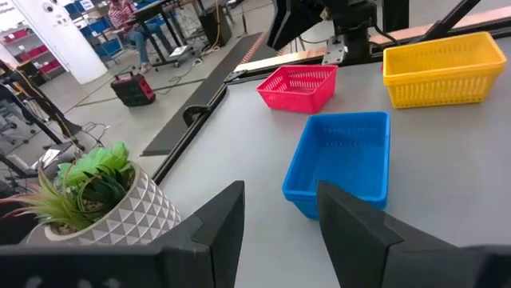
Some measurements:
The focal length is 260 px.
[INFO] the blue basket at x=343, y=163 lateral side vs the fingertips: right
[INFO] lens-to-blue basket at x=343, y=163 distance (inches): 15.7
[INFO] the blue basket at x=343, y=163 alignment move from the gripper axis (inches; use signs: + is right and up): (4.8, -4.2)
